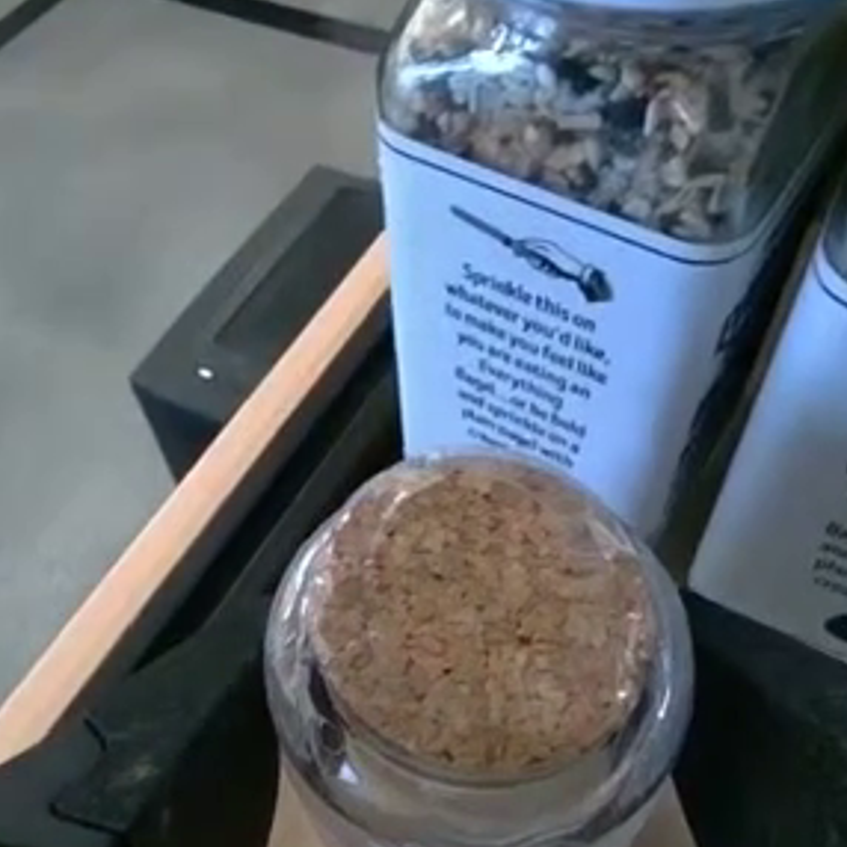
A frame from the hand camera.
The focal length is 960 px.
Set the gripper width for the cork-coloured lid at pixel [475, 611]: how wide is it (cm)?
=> 3 centimeters
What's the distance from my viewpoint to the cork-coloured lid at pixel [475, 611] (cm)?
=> 9 centimeters
